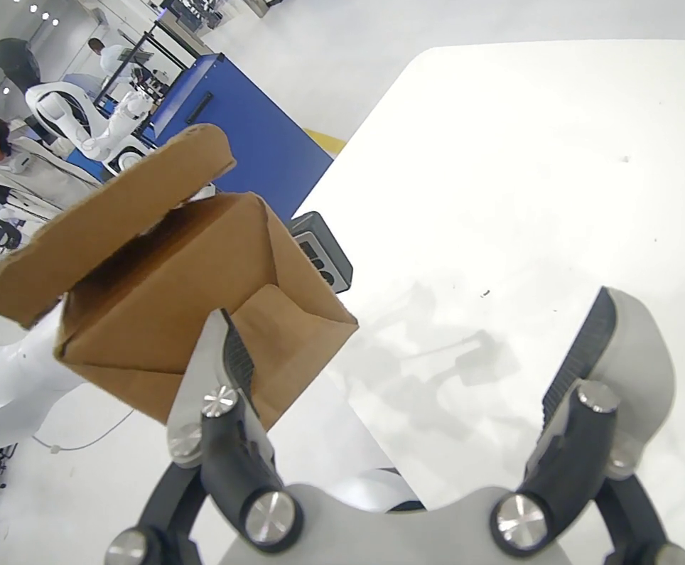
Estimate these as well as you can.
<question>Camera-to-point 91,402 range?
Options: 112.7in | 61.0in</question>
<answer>112.7in</answer>
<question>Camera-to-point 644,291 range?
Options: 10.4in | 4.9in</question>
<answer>10.4in</answer>
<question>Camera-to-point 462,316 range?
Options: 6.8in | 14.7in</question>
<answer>14.7in</answer>
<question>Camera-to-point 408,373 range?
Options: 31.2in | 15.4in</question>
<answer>15.4in</answer>
